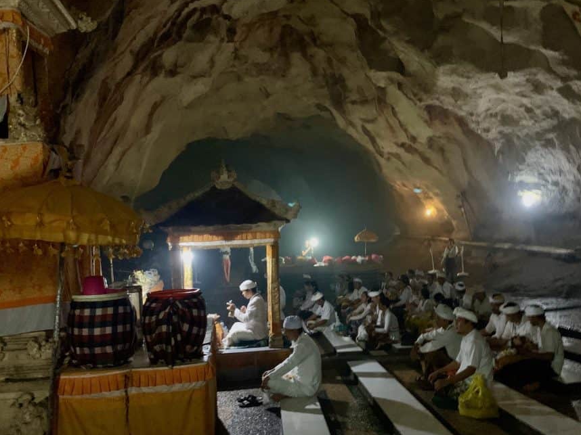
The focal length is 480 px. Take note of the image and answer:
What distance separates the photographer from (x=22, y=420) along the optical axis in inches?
188

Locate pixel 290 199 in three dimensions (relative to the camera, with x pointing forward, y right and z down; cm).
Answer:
(2787, 3, -106)

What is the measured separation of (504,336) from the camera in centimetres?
838

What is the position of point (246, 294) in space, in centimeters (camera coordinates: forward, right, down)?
(993, -91, 161)

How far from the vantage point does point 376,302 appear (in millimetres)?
11042

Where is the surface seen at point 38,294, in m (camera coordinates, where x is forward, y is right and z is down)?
(4.91, -2.57, 0.79)

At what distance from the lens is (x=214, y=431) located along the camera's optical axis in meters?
6.10

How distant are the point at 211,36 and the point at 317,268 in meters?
9.32

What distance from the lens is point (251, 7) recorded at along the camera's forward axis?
13773 millimetres

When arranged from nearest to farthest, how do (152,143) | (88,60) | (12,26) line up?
(12,26), (88,60), (152,143)

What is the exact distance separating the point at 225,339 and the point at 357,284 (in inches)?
206

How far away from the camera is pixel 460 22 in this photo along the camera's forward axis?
41.4ft

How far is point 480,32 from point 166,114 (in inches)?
377

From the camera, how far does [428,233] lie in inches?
908

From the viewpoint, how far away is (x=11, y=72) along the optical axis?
4.97m

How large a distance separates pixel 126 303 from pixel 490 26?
36.1 feet

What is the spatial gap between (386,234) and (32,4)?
2395 centimetres

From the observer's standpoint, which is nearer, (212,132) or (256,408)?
(256,408)

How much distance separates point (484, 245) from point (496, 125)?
540 centimetres

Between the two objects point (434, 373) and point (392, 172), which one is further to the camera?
point (392, 172)

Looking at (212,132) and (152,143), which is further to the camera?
(212,132)

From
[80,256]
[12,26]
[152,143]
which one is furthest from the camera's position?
[152,143]

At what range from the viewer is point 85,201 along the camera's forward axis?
4.51m
